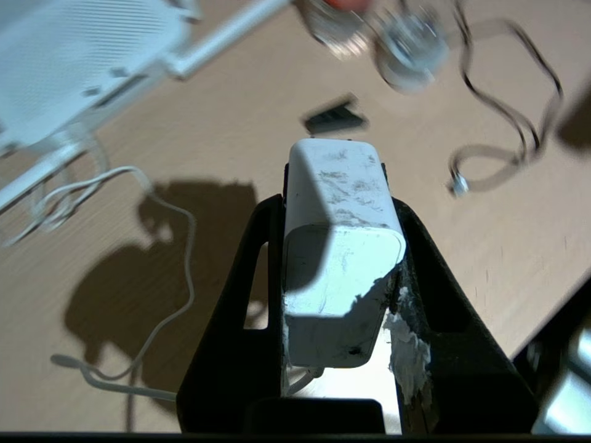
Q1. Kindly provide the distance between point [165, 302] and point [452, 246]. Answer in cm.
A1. about 30.3 centimetres

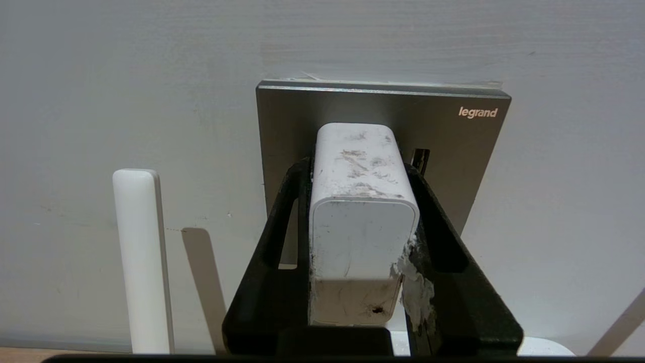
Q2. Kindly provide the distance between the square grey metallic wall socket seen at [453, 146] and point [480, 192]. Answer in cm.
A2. about 3.3 centimetres

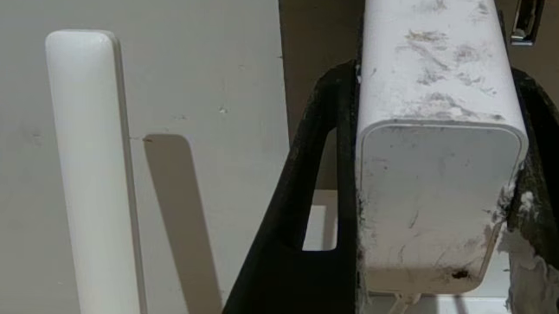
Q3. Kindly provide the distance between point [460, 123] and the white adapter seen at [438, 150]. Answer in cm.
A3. about 0.7 centimetres

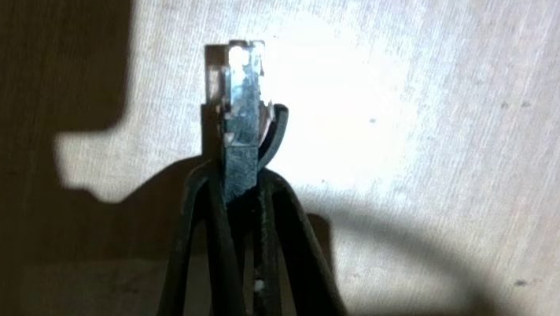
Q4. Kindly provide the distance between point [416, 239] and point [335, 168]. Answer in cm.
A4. about 3.1 centimetres

